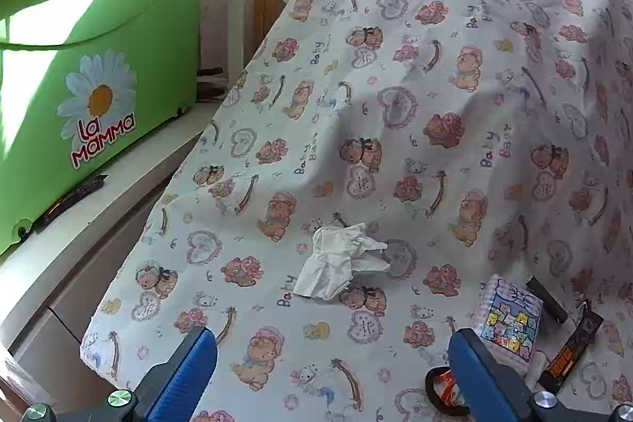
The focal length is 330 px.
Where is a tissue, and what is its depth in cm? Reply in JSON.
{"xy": [340, 249], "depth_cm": 25.7}
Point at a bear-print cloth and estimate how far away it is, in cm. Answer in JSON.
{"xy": [453, 83], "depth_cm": 23.7}
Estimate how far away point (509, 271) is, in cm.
26.7
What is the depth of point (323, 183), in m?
0.275
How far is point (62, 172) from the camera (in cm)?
25.1
